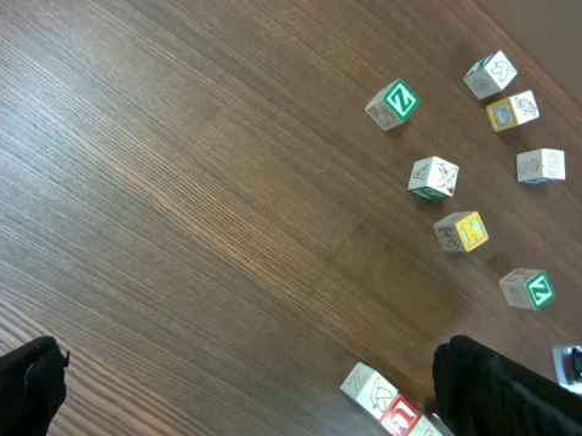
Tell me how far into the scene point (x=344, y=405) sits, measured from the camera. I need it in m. 0.356 metres.
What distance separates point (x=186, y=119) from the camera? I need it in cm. 32.4 centimetres.
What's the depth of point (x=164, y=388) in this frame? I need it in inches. 11.9 inches.
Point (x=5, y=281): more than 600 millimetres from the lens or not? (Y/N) N.
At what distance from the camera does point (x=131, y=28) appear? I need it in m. 0.313 metres.
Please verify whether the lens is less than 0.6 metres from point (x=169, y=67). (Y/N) Y.
